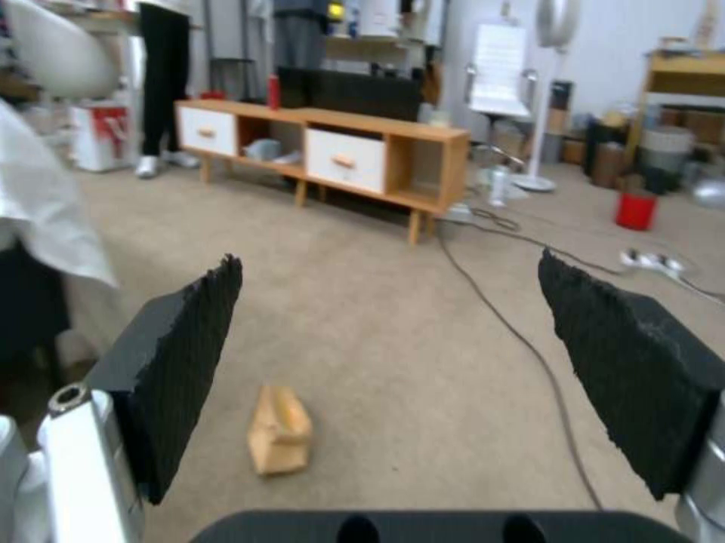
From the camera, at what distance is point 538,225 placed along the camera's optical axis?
6.698 feet

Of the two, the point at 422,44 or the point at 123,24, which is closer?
the point at 123,24

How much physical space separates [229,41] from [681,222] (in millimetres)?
4077

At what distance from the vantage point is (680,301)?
1.42 metres

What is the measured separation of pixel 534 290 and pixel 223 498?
1199 mm

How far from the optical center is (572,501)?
70.8 cm

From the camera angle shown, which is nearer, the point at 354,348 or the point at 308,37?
the point at 354,348

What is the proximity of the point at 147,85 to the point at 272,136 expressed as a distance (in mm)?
801

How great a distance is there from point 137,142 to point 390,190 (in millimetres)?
1982

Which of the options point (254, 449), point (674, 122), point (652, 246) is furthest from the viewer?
point (674, 122)

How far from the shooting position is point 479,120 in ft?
13.62

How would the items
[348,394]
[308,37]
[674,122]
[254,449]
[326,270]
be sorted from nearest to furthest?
[254,449] → [348,394] → [326,270] → [308,37] → [674,122]

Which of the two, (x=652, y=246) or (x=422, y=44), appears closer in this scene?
(x=652, y=246)

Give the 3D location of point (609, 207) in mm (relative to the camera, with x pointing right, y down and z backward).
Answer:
(1639, -321, -2456)

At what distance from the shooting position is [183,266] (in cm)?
138.7

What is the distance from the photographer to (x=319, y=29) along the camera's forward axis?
8.057ft

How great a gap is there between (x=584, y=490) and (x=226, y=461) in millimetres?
715

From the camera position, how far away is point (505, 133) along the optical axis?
10.981 ft

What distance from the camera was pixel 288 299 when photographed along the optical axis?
1248mm

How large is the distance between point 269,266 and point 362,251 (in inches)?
15.80

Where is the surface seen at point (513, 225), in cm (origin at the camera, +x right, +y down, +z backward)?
(81.5, -18.8, -201.5)

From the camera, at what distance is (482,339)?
1132 mm

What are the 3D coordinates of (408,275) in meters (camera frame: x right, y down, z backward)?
(0.170, 0.014, -1.451)
